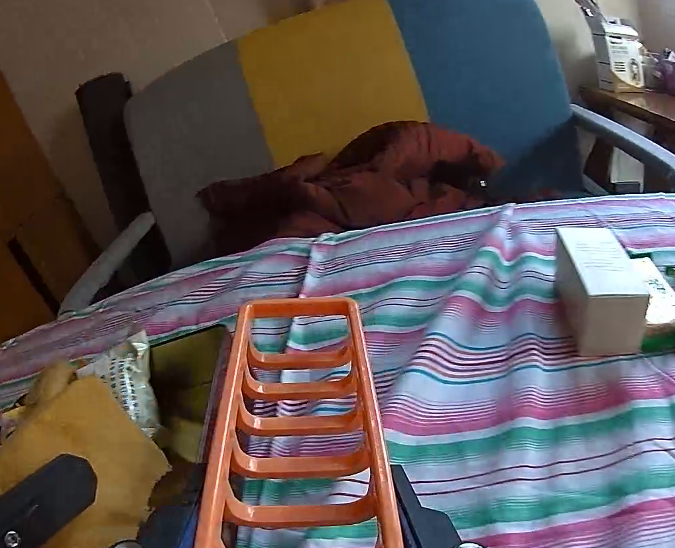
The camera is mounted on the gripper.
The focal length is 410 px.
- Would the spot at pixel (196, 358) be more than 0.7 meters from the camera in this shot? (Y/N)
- N.
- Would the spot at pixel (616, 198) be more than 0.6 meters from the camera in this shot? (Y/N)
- N.
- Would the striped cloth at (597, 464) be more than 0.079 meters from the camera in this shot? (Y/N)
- Y.
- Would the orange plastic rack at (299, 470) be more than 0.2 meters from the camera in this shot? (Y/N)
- N.
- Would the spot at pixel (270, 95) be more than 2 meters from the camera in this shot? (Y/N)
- N.
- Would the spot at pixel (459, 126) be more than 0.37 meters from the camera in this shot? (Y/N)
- Y.
